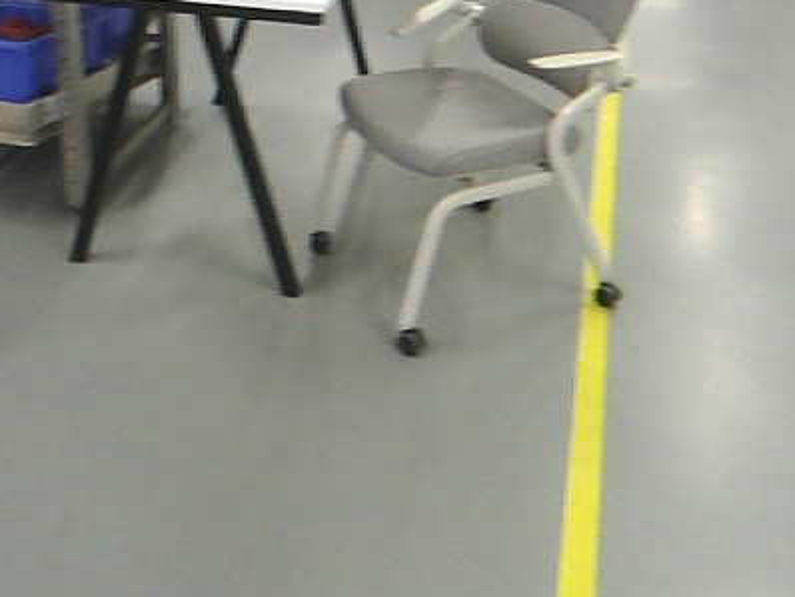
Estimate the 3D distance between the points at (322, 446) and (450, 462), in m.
0.24
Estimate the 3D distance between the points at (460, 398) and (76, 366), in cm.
81.6
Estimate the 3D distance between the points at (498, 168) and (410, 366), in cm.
45.8
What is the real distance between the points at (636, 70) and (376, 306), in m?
0.78
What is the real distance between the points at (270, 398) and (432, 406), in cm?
32.4
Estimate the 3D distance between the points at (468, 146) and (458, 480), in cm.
64.7
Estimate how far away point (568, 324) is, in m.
2.23
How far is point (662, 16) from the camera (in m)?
2.06
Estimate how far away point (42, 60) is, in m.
2.44
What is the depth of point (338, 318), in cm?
223.5
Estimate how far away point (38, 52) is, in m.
2.44
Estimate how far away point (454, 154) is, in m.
2.00
